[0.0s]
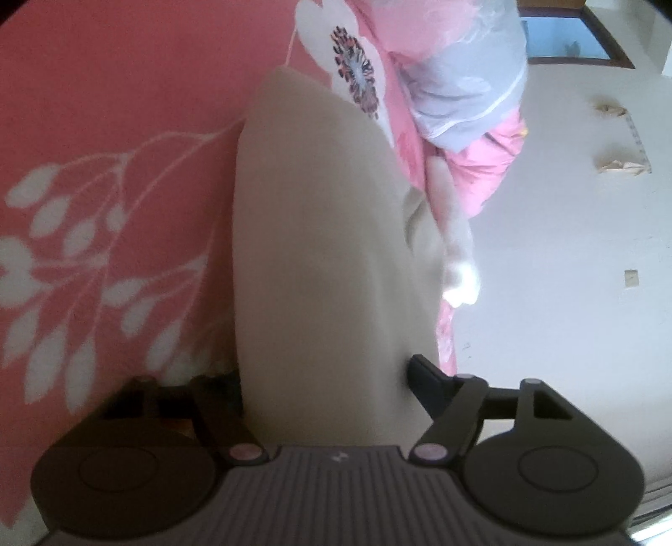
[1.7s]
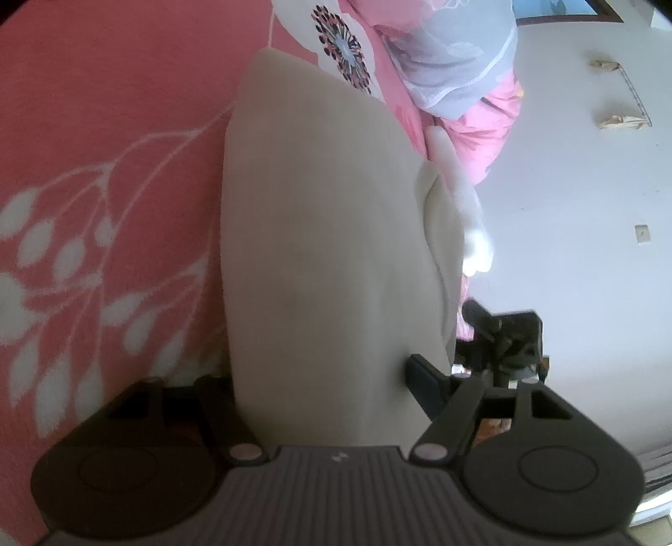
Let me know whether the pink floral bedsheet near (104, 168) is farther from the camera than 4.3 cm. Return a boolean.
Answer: True
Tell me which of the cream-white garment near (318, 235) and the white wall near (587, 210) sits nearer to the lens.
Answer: The cream-white garment
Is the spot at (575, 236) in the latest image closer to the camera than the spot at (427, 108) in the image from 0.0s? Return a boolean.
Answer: False
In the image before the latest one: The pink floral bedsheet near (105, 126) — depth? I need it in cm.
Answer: 7.8 cm
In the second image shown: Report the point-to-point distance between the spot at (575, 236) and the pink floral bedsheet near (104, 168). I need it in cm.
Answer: 163.3 cm
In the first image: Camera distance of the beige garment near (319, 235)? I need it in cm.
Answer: 11.0 cm
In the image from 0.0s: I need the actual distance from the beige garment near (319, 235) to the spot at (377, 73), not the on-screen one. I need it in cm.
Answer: 40.0 cm
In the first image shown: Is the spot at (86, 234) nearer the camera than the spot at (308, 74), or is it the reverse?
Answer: The spot at (86, 234)
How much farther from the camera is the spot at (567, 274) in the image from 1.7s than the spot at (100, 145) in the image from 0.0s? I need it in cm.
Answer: 111.3 cm
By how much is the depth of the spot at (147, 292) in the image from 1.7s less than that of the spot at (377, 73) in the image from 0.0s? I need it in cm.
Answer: 28.3 cm
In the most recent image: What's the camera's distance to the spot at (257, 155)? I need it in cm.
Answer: 10.7 cm
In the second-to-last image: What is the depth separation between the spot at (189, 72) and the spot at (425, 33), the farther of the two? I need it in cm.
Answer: 20.7 cm
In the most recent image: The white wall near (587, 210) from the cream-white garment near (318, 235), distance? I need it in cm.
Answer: 161.5 cm
